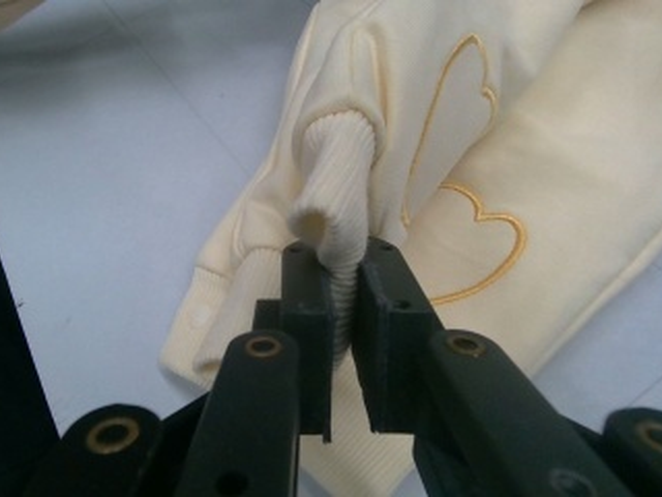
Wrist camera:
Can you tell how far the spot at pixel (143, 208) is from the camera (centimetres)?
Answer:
19.3 centimetres.
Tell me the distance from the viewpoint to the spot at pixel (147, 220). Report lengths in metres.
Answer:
0.189 metres.
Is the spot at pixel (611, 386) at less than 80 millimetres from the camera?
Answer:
No.
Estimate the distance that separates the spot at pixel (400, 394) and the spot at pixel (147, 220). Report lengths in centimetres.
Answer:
14.9 centimetres.
